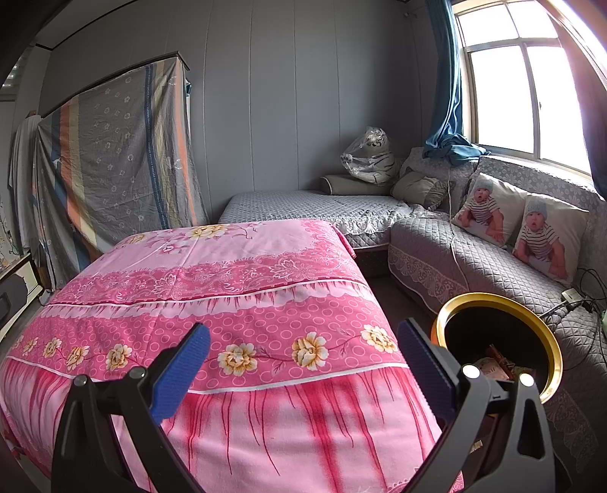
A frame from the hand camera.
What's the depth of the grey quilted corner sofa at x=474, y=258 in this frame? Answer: 72.2 centimetres
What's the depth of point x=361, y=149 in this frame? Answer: 172.6 centimetres
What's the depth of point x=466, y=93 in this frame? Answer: 131.7 centimetres
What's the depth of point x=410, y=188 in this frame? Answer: 159.8 centimetres
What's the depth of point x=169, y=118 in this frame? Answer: 111.7 centimetres
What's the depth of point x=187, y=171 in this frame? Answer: 136.2 centimetres
